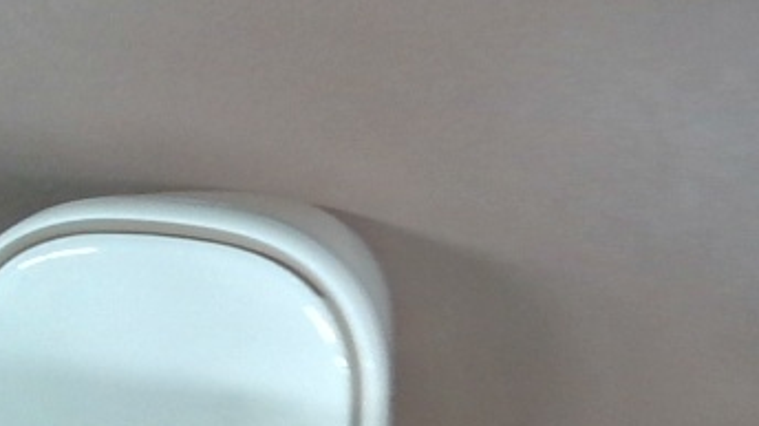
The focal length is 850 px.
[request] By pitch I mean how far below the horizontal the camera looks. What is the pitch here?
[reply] Roughly 83°.
